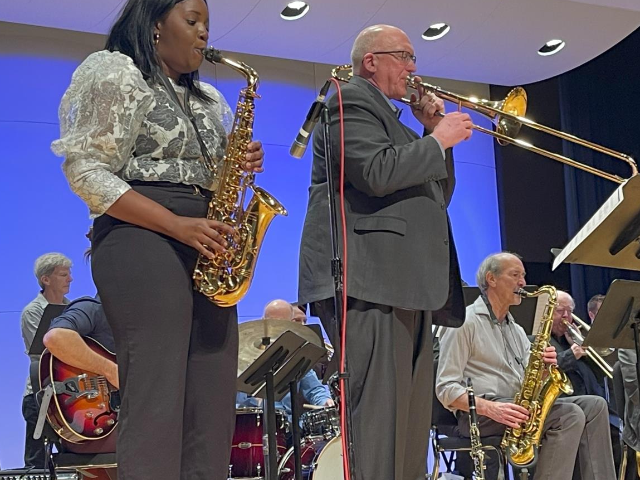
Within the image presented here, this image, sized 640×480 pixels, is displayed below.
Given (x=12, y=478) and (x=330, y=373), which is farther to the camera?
(x=330, y=373)

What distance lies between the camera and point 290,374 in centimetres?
447

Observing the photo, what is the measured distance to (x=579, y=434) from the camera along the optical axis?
517 centimetres

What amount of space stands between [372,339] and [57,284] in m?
3.35

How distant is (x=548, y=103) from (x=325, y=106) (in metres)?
7.99

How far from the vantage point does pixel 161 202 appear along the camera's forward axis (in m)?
2.74

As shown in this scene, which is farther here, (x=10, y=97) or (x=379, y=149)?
(x=10, y=97)

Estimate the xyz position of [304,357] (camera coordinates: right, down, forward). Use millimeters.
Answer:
(-61, 473, 4402)

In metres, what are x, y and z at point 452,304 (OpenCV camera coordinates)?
(0.42, 0.20, 3.42)

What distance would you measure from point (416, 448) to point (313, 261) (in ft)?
2.10

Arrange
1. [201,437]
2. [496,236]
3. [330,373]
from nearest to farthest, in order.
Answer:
[201,437]
[330,373]
[496,236]

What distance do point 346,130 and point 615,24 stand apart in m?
6.35

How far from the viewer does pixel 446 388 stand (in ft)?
16.6

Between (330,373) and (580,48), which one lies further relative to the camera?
(580,48)

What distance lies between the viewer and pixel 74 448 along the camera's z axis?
4.32 meters

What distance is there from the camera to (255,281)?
9.00 m

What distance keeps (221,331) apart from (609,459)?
10.7 feet

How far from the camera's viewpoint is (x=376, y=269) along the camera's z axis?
10.2ft

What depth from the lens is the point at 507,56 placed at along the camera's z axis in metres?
9.17

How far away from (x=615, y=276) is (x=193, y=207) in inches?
323

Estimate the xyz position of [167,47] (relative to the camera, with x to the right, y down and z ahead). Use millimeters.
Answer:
(-392, -493, 2852)

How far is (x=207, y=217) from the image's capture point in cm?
280

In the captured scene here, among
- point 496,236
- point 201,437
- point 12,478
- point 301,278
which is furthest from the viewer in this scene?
point 496,236
